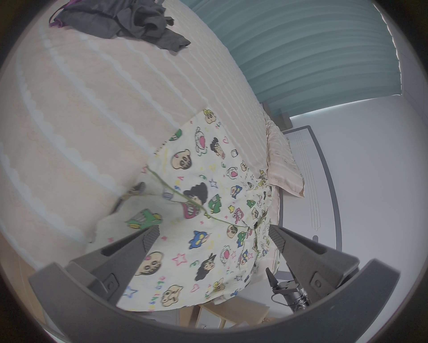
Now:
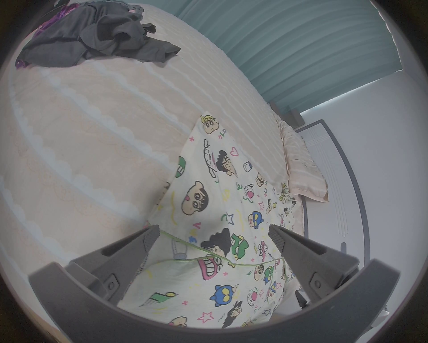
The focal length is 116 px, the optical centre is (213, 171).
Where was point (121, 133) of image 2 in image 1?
[143, 94]
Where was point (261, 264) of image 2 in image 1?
[235, 226]
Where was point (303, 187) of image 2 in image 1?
[280, 179]
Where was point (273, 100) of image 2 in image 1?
[266, 101]
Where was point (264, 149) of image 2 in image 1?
[247, 137]
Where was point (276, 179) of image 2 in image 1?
[255, 164]
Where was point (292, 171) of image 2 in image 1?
[272, 163]
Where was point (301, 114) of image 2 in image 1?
[290, 118]
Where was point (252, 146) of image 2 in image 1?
[236, 131]
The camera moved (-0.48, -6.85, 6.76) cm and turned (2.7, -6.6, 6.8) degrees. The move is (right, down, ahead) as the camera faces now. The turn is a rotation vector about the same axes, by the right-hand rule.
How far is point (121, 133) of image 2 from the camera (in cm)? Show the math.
Match in image 1: (143, 94)
Lens distortion: too large to triangulate
Estimated depth ≈ 11.7 cm
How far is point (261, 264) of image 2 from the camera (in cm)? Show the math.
Match in image 1: (235, 226)
Lens distortion: too large to triangulate
Estimated depth ≈ 20.9 cm
